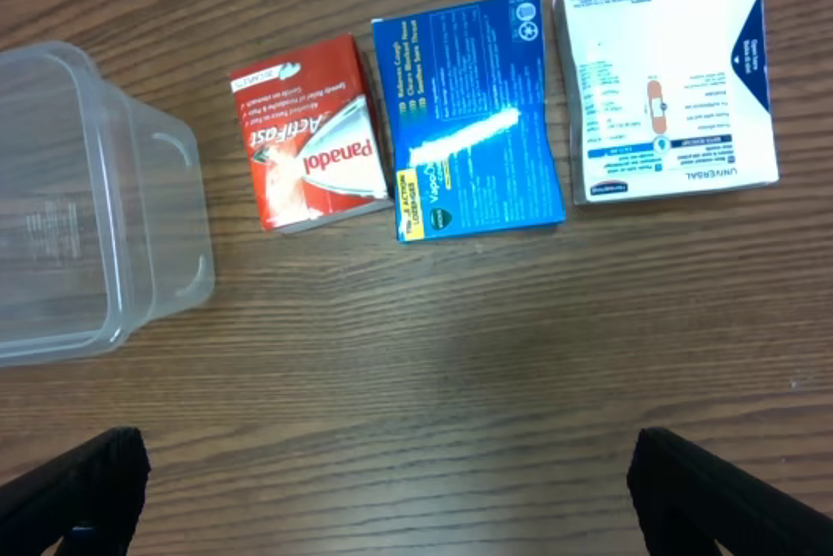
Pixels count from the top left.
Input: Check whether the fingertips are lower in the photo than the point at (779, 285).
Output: yes
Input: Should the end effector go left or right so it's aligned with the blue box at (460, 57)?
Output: right
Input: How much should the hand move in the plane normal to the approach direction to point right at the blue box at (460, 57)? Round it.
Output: right by 4 cm, up by 6 cm
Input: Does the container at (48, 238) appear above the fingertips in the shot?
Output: yes
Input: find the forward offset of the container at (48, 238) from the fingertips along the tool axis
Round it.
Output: about 24 cm
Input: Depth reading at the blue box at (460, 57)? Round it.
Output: about 25 cm
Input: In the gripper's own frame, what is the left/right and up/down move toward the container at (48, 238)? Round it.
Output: left by 22 cm, down by 5 cm
